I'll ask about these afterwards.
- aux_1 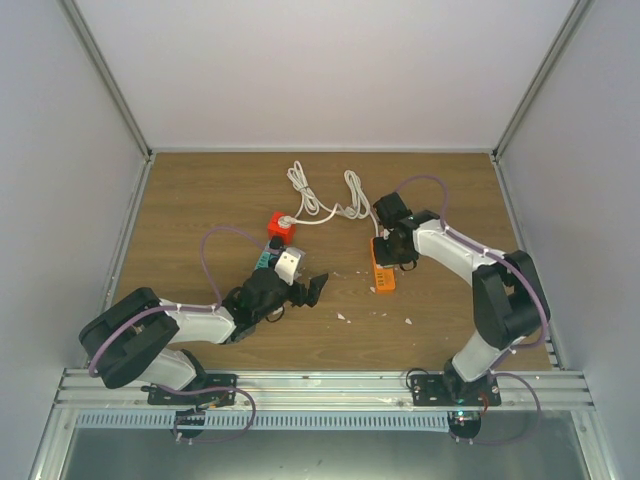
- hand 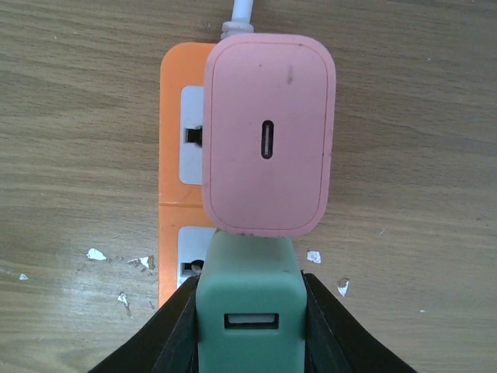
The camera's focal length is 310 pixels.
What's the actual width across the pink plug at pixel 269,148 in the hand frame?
0.026m

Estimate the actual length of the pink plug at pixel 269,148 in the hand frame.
0.041m

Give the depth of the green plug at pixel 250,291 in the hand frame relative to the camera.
0.070m

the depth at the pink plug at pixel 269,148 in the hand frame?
0.062m

